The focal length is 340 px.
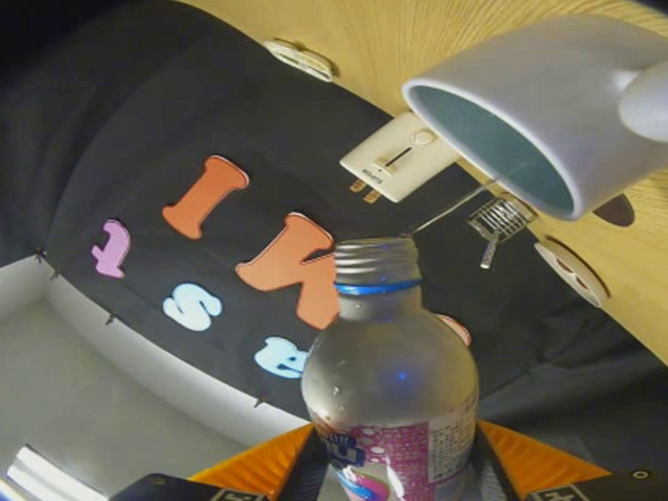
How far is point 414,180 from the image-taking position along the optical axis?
529mm

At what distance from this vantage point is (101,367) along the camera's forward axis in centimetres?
151.6

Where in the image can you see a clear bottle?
[391, 386]

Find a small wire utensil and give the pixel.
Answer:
(498, 219)

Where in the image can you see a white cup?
(546,115)

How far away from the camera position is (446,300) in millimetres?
1109

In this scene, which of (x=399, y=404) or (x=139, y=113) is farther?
(x=139, y=113)

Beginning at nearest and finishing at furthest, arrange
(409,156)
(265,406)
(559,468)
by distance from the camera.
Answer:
(559,468), (409,156), (265,406)

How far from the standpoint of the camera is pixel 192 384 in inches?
61.59

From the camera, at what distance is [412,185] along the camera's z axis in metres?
0.54

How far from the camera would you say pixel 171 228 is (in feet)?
3.19

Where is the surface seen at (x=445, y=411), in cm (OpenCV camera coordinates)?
(3.3, 5.5, 8.8)

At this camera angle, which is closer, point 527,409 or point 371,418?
point 371,418

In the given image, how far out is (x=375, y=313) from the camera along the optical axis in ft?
0.33

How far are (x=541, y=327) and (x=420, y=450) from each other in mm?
1379

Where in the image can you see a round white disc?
[573,271]

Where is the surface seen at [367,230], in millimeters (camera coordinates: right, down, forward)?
(95, -68, 974)

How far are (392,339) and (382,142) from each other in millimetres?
460

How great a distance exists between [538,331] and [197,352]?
55.20 inches

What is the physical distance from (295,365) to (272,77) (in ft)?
3.80

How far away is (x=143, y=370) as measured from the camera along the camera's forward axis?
5.048 ft
